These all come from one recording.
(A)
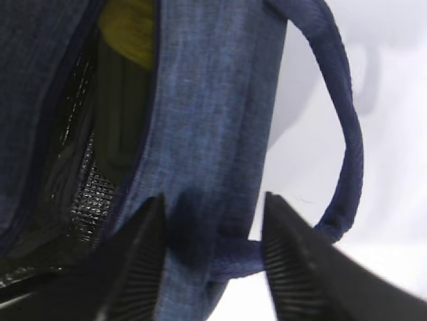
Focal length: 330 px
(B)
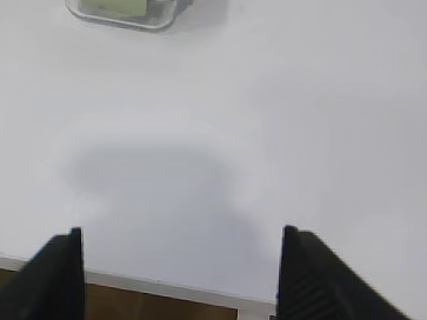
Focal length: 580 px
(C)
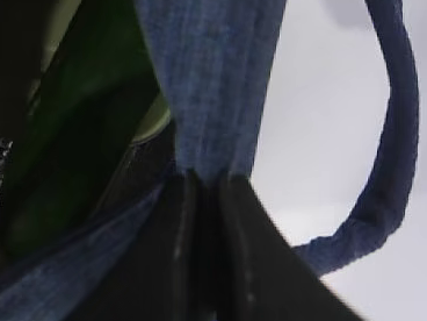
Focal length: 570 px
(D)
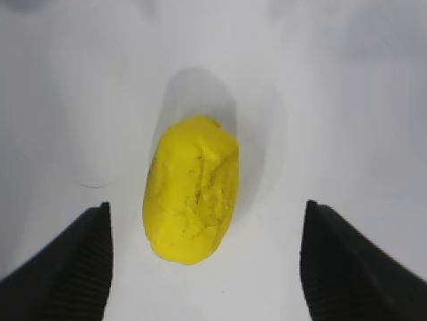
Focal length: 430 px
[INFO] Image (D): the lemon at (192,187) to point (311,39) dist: 0.105 m
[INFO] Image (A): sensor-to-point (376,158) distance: 0.276 m
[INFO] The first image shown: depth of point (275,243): 0.098 m
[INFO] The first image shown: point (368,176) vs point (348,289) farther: point (368,176)
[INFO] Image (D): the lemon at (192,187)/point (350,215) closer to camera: the lemon at (192,187)
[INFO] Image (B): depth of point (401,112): 0.424 m
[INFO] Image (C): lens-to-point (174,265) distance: 0.085 m
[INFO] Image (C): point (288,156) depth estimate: 0.304 m
